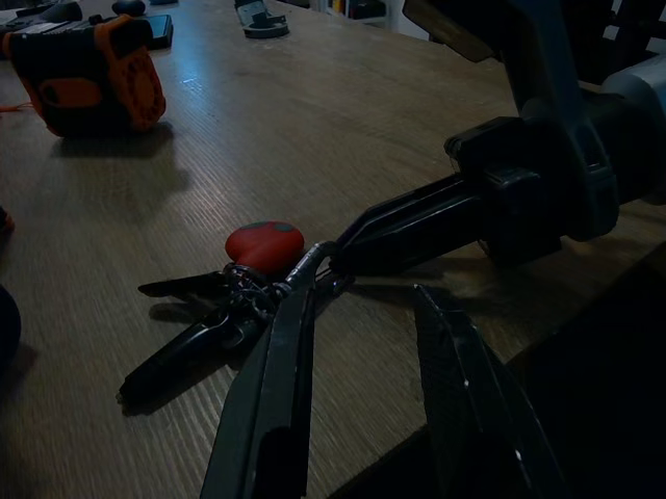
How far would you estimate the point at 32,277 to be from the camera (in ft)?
0.755

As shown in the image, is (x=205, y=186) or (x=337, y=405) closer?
(x=337, y=405)

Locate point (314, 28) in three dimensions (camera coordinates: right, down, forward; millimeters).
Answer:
(-29, -342, 637)

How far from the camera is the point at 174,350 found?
0.169 metres

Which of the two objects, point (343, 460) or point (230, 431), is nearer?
point (230, 431)

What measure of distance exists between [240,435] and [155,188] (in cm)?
26.5

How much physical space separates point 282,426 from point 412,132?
0.313m

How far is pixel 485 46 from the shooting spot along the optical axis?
0.169 m

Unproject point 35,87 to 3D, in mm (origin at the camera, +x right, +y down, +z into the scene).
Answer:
(-232, -128, 324)

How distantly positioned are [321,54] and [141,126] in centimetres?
27.5

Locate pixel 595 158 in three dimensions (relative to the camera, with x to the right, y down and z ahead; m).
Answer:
(0.100, -0.036, 0.158)

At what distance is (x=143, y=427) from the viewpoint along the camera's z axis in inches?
6.24

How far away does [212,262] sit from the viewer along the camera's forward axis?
227mm

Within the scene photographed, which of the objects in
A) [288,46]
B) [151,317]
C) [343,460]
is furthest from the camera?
[288,46]

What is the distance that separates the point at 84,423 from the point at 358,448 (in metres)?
0.106

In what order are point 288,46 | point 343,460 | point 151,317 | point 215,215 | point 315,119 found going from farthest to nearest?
point 288,46 > point 315,119 > point 215,215 > point 151,317 > point 343,460

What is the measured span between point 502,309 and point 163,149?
28.7cm

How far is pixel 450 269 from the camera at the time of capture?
0.217 metres

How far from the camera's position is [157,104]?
37.0 centimetres

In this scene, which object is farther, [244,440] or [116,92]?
[116,92]

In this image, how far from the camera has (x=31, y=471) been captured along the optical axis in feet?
0.485

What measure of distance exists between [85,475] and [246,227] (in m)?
0.132

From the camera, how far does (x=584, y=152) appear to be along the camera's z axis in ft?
0.520
